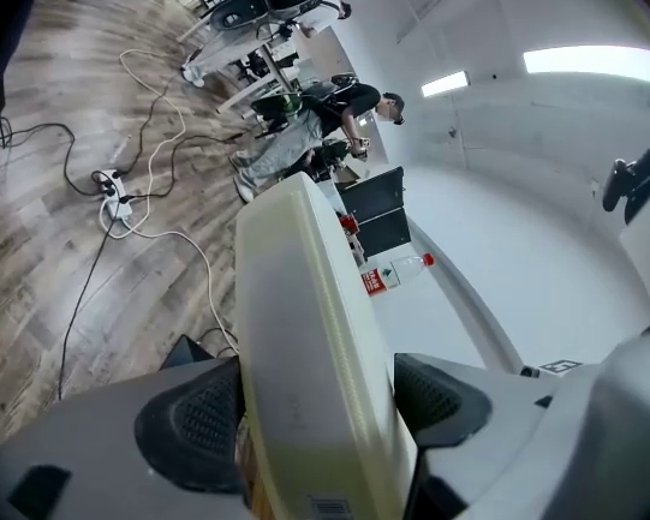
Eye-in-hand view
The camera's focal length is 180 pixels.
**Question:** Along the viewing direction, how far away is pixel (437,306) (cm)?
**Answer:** 130.3 centimetres

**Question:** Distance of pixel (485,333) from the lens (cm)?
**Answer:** 96.0 centimetres

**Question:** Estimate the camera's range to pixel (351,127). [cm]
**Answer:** 120.4 centimetres

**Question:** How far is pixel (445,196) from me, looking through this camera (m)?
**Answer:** 2.255 metres

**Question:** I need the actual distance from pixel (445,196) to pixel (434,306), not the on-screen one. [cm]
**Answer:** 178.6 centimetres

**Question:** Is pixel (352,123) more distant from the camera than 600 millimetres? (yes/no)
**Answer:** Yes

